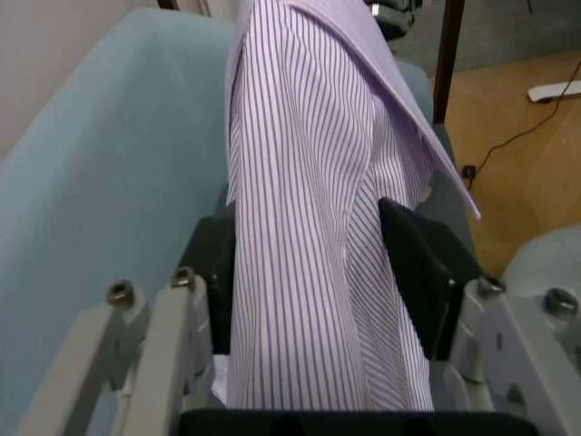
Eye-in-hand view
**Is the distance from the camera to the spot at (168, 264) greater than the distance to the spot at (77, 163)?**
Yes.

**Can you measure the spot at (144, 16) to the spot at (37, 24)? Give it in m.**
0.207 m.

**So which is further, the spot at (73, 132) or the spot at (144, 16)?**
The spot at (144, 16).

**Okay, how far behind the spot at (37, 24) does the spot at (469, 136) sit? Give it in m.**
0.680 m.

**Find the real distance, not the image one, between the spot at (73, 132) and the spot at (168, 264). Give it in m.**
0.256 m.

